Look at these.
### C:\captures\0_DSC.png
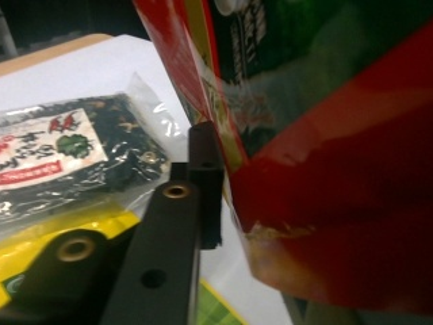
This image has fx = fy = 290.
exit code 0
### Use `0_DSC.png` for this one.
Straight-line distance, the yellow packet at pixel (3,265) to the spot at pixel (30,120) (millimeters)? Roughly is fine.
152

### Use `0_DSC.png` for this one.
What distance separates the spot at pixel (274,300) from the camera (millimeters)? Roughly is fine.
194

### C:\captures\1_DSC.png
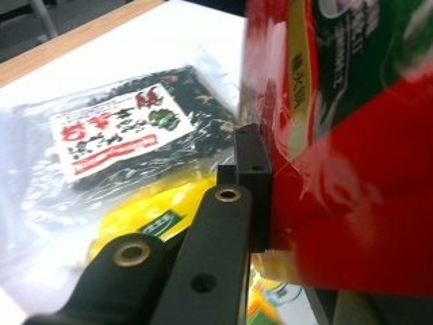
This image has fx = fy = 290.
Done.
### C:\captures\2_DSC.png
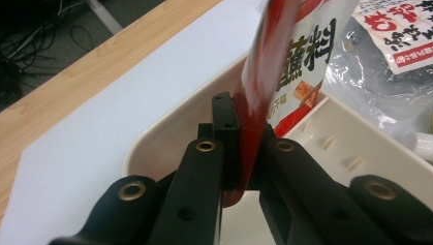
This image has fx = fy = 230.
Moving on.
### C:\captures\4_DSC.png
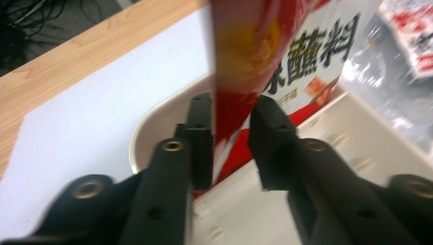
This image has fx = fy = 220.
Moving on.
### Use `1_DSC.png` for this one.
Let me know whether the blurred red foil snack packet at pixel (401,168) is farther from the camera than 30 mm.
Yes

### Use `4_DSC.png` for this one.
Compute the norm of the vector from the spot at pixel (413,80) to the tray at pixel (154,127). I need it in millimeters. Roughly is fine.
212

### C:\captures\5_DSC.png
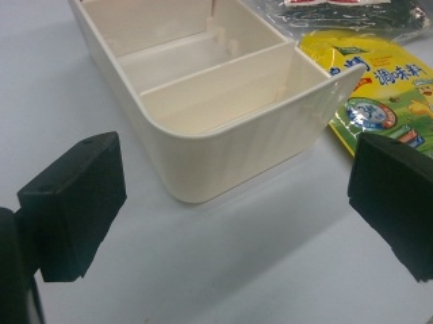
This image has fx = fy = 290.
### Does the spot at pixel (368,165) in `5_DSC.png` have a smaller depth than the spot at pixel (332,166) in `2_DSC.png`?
Yes

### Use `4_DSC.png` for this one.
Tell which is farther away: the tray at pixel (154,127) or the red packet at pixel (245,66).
tray

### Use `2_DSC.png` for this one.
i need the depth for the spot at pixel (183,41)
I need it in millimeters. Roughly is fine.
277

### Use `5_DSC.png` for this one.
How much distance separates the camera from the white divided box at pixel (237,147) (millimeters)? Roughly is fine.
152

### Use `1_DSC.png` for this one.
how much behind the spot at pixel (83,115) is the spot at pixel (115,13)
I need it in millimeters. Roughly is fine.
251

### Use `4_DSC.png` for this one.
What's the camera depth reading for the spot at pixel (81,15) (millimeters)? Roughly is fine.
1258

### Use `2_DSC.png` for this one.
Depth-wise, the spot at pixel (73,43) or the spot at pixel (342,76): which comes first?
spot at pixel (342,76)

